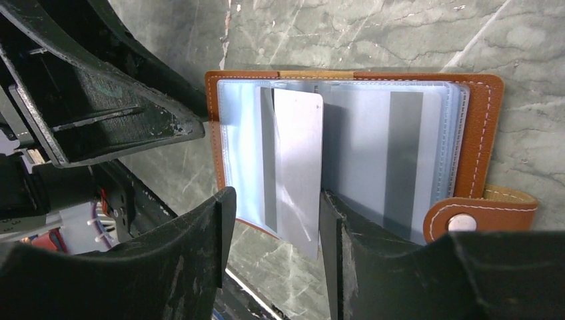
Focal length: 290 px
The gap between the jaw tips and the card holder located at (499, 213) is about 3.7 inches.
